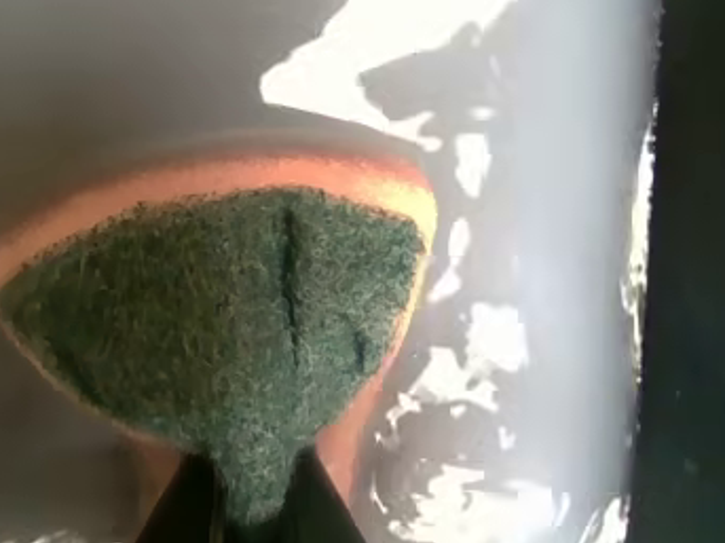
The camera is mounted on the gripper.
How much distance separates the camera from pixel (303, 398), in inches? No need to be exact. Digits only. -> 3
Which is farther out, pixel (62, 199) or pixel (645, 303)? -> pixel (645, 303)
How much further from the lens than pixel (360, 72) is pixel (599, 402), in inches? No need to be exact. Digits only. -> 1
Checking: how far is pixel (685, 284) from my camera right now, in inches? No need to be exact. Digits only. -> 4
